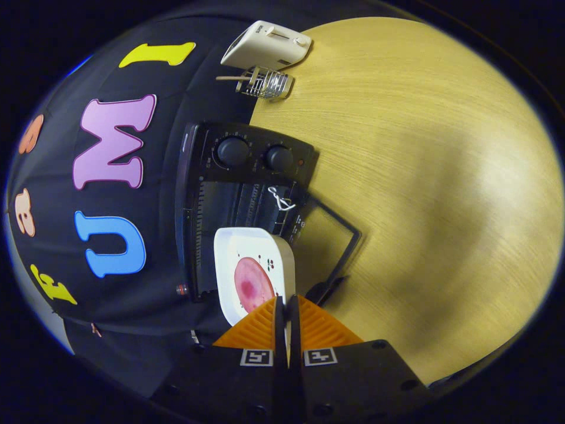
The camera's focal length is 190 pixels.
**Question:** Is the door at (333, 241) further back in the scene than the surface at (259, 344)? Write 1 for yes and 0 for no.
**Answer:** 1

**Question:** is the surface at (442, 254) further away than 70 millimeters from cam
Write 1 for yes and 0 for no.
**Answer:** 1

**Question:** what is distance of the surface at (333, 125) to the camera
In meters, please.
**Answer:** 0.264 meters

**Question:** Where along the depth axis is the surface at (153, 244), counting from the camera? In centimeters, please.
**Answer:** 63.3 centimeters

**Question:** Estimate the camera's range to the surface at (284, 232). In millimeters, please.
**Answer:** 314 millimeters

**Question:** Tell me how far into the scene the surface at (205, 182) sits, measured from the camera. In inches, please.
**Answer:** 8.5 inches

